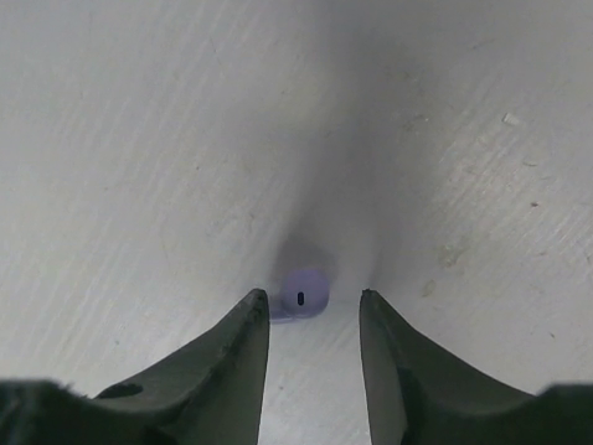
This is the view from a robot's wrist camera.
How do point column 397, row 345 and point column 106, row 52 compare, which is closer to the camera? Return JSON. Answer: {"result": "point column 397, row 345"}
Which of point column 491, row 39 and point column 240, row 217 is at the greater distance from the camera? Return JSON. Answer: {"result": "point column 240, row 217"}
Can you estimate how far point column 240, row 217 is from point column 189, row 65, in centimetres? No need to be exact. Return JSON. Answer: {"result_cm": 5}
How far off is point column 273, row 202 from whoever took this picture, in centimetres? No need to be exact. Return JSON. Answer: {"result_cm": 15}
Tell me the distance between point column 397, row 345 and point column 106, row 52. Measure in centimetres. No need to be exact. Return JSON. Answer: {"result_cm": 11}
